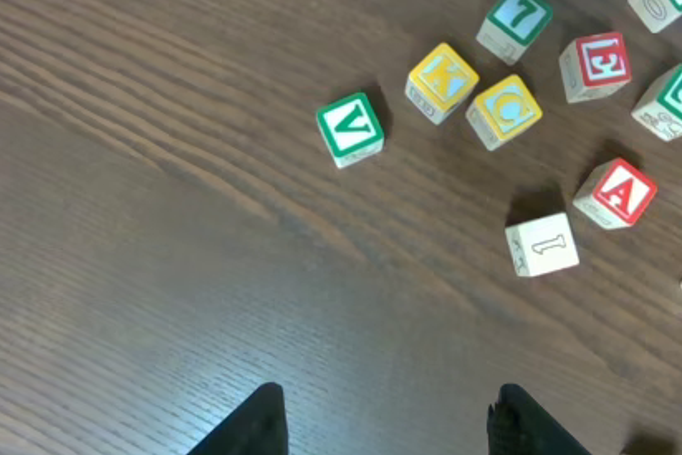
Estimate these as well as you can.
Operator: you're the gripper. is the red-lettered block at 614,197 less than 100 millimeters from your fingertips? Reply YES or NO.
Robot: NO
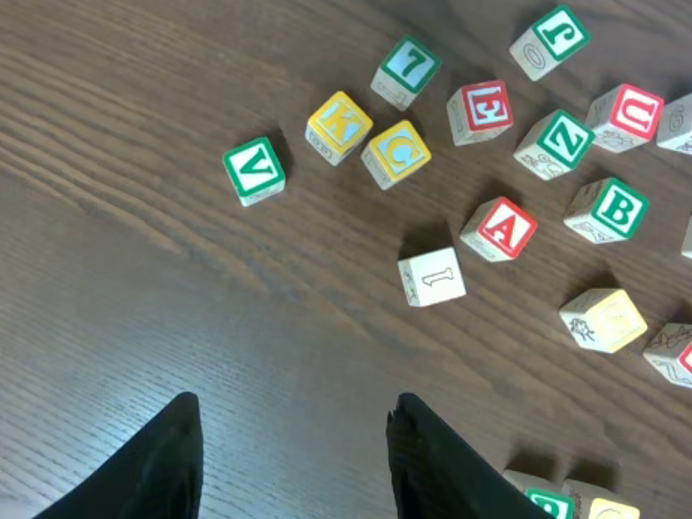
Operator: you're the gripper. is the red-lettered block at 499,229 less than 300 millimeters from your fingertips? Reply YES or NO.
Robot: YES
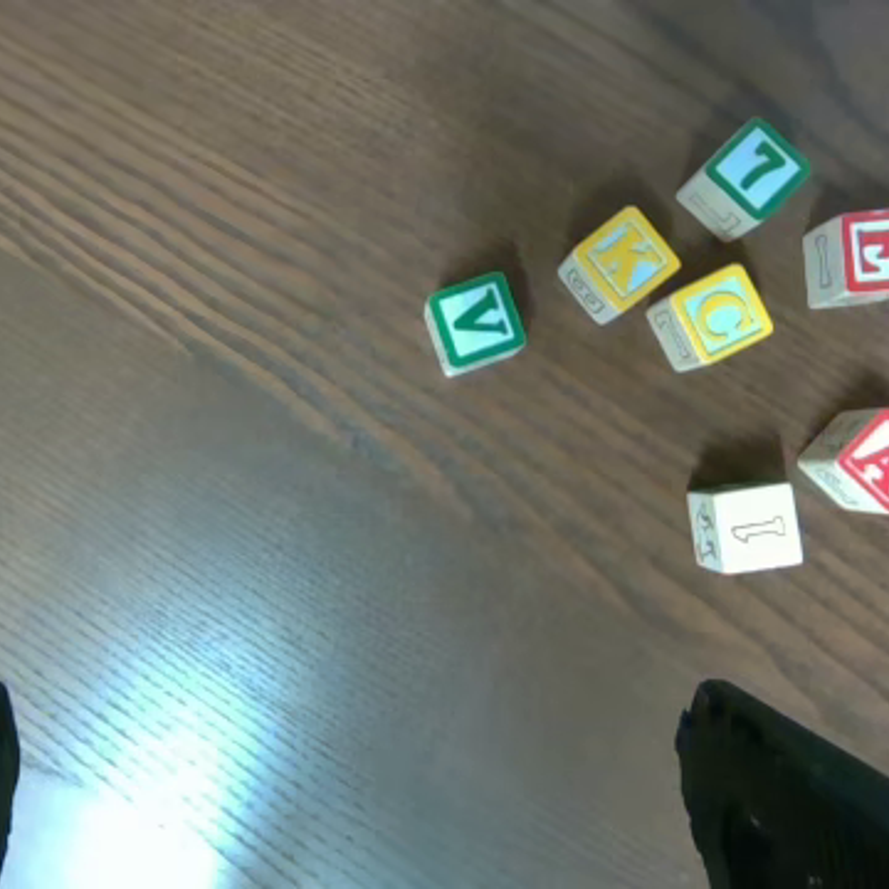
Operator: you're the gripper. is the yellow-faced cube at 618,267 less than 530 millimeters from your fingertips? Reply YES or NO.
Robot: YES
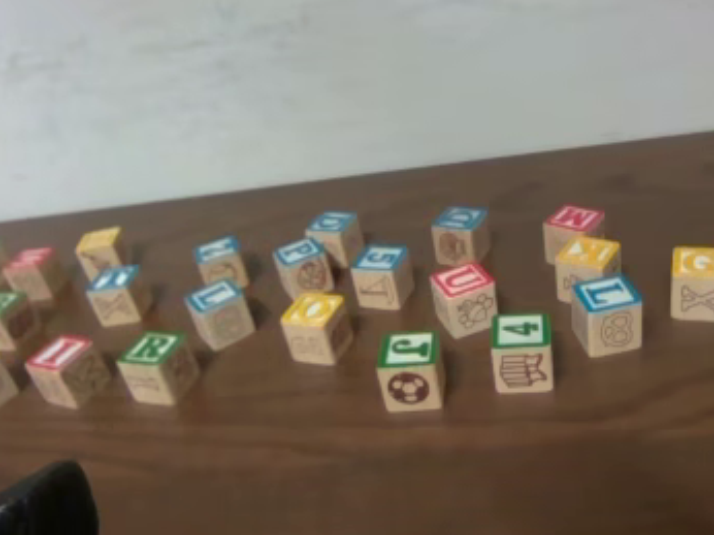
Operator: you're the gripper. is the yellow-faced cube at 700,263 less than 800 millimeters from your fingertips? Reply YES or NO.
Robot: YES
